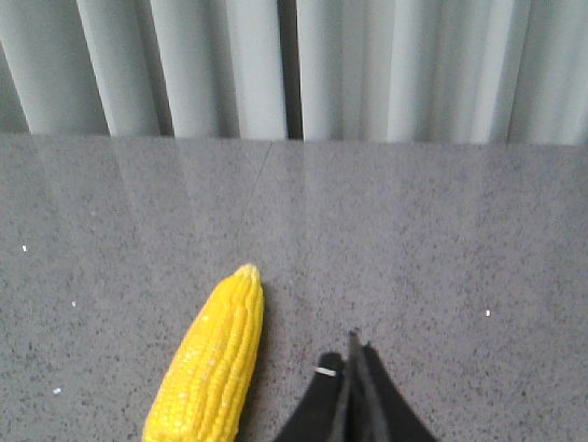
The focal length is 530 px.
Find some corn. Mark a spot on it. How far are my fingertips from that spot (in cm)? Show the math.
Where the fingertips would meet: at (355, 391), depth ≈ 11.7 cm
Corn: at (192, 420), depth ≈ 29.0 cm
Forward = object depth − fingertip depth = 29.0 − 11.7 = 17.3 cm
Right of the fingertips ≈ -8.4 cm
Down from the fingertips ≈ 6.3 cm
Straight-line distance = √(forward² + right² + down²) = √(17.3² + (-8.4)² + 6.3²) = 20.2 cm
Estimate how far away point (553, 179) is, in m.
0.616
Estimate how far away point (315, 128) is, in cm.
71.8
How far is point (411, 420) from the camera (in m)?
0.084
